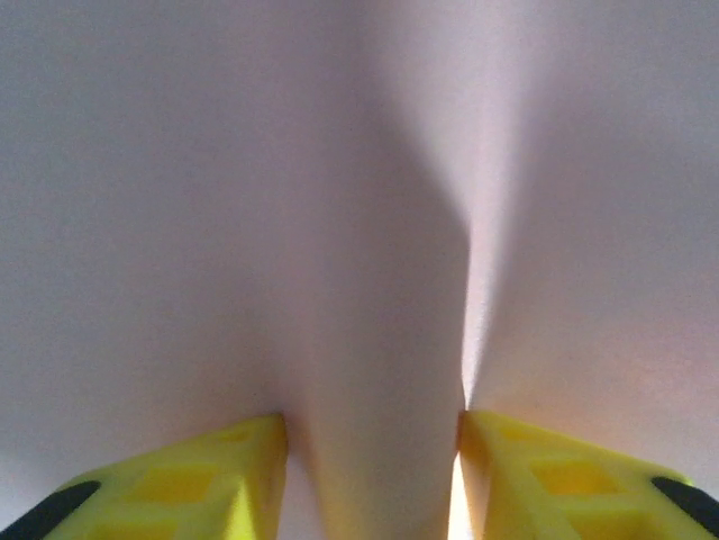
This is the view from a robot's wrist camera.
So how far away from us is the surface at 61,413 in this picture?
89 millimeters
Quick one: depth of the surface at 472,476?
81 millimeters
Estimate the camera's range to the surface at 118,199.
72 millimeters
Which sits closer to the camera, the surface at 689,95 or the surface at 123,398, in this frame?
the surface at 689,95
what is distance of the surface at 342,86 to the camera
66 millimeters
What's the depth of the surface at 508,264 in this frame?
79 millimeters
